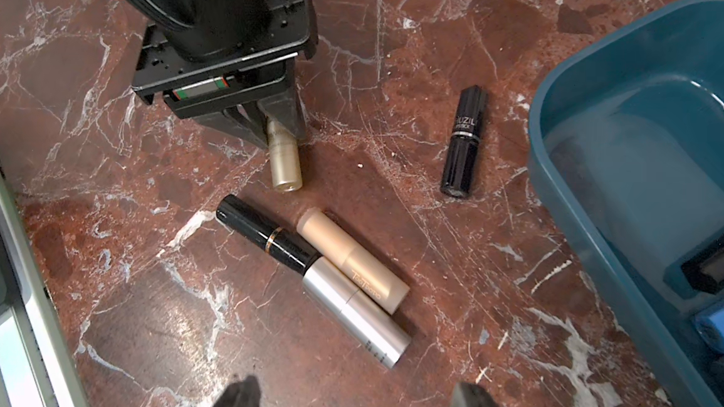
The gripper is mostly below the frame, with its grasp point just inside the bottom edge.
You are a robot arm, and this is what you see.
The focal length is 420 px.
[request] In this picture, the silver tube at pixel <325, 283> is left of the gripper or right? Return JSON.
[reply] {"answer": "left"}
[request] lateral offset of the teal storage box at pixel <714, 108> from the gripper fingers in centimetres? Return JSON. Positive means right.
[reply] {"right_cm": 24.2}
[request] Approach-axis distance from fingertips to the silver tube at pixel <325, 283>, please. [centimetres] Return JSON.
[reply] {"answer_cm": 14.4}
